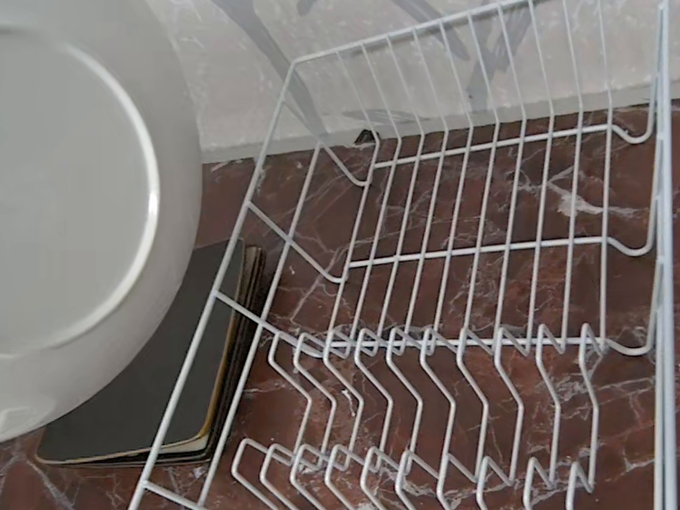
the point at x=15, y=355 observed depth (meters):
0.25
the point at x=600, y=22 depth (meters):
0.52
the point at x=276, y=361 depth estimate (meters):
0.57
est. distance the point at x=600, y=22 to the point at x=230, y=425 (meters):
0.46
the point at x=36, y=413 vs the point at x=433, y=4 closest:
point at x=36, y=413
